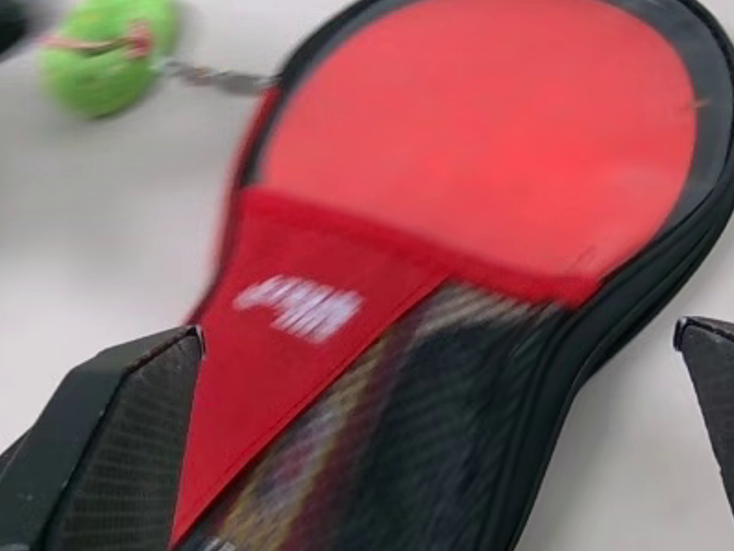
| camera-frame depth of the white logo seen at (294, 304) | 22.4 cm |
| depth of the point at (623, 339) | 20.4 cm |
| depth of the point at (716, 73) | 24.0 cm |
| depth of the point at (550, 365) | 19.7 cm |
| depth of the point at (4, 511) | 6.1 cm |
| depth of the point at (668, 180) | 22.4 cm |
